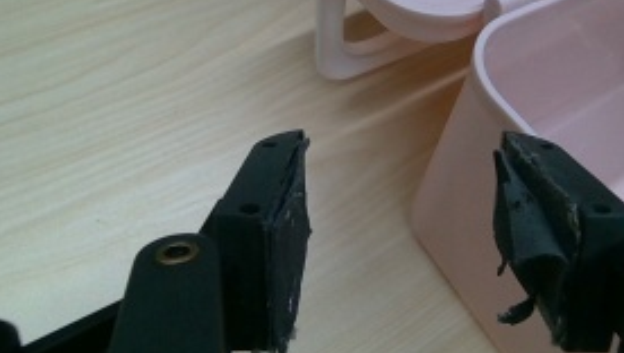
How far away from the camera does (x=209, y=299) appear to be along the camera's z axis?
0.211 ft

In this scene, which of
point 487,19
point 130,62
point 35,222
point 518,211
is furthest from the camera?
point 130,62

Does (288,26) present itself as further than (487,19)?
Yes

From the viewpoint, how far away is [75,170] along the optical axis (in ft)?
0.882

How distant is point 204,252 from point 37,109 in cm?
25.8

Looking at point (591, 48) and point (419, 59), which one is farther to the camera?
point (419, 59)

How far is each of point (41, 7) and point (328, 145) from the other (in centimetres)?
20.6

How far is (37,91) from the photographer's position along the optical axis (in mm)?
292

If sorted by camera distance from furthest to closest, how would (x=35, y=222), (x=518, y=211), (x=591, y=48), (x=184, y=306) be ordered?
(x=35, y=222) > (x=591, y=48) > (x=518, y=211) > (x=184, y=306)

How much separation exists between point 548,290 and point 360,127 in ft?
0.698

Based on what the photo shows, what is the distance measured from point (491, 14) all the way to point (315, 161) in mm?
135

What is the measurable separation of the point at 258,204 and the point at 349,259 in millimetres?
176

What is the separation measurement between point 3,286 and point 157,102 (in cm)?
11.6

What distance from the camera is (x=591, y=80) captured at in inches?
10.47

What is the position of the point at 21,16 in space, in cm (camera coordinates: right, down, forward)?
(-18.0, -10.0, 31.9)

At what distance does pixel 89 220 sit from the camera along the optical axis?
0.256 metres

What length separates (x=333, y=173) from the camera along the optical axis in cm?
27.2

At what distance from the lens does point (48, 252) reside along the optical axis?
248mm

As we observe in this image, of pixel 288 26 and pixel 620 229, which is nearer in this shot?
pixel 620 229

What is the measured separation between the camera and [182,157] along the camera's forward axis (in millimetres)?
274

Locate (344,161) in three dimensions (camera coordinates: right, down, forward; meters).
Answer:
(0.019, -0.009, 0.275)

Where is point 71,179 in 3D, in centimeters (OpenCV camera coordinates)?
(-12.3, 0.1, 26.6)

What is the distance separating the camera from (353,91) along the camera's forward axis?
0.299 meters
